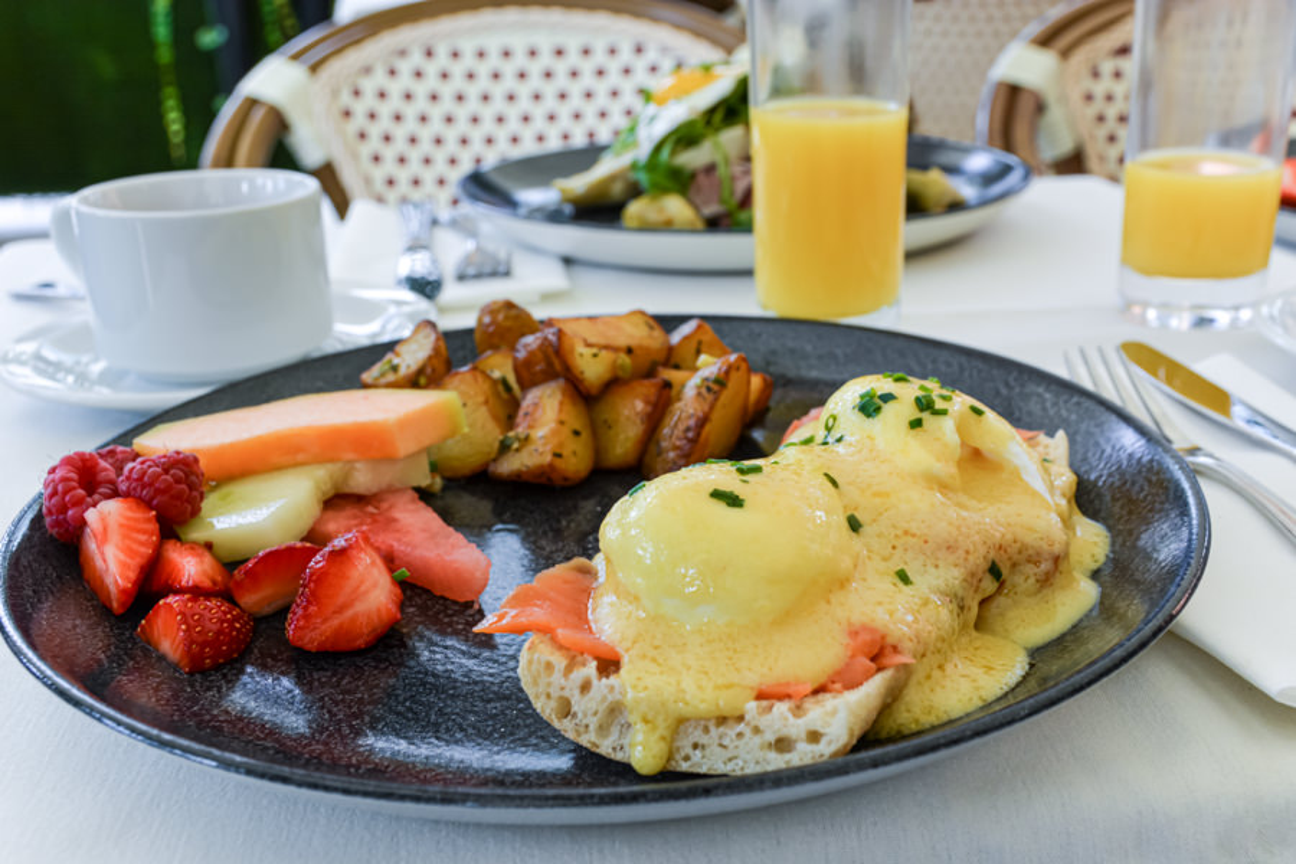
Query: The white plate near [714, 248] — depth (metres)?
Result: Approx. 0.753 m
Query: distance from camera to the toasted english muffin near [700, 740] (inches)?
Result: Approx. 17.0 in
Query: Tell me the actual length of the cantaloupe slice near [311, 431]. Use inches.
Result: Approx. 4.0 in
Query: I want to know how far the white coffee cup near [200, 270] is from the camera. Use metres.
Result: Approx. 0.639 m
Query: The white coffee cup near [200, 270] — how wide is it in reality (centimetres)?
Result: Approx. 9.7 cm
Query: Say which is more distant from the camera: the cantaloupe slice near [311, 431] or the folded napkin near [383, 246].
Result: The folded napkin
